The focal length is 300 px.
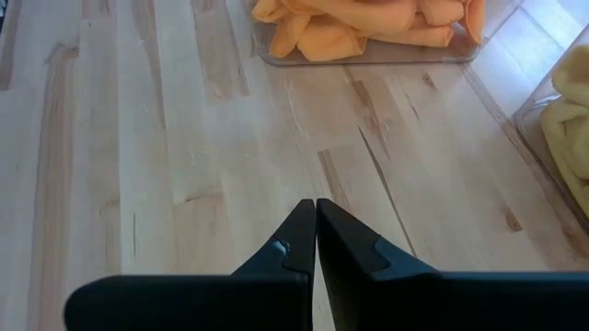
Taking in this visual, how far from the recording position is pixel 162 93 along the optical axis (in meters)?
0.307

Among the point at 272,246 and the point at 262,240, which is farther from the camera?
the point at 262,240

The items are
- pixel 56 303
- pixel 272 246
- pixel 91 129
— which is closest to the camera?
pixel 272 246

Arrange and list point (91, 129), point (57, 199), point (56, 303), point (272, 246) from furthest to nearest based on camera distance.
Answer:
point (91, 129)
point (57, 199)
point (56, 303)
point (272, 246)

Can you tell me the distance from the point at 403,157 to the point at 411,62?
110 millimetres

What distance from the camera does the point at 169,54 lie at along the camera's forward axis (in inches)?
12.98

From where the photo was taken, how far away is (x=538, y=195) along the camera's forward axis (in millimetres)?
241

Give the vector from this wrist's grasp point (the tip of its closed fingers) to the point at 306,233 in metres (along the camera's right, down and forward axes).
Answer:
(-0.007, -0.001, -0.031)

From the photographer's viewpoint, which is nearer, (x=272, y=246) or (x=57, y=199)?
(x=272, y=246)

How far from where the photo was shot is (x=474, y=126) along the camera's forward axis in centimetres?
27.1

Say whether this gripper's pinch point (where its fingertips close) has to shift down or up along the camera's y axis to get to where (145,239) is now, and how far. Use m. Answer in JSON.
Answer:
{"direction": "down", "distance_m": 0.042}

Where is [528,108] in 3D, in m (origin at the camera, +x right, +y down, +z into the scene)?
(0.217, -0.052, 0.275)

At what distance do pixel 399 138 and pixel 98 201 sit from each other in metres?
0.271

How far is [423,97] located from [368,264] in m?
0.262

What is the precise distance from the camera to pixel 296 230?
7.9 cm

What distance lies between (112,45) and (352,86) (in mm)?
275

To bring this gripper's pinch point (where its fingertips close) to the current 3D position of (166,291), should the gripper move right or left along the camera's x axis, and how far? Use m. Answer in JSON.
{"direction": "left", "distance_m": 0.025}

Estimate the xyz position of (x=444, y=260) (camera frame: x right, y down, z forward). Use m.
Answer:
(0.113, 0.072, 0.224)

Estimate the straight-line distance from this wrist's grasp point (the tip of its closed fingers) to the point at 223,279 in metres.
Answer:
0.076

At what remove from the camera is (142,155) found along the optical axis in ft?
0.907

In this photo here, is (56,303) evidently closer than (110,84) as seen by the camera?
Yes

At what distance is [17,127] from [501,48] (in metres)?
0.498

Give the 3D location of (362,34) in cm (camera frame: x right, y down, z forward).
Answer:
(6.4, -12.3, 28.2)

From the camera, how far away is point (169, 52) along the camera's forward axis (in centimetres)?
33.1

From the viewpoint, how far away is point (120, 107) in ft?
0.991

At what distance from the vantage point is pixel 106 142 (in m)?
0.284

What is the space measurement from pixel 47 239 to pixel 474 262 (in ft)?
1.118
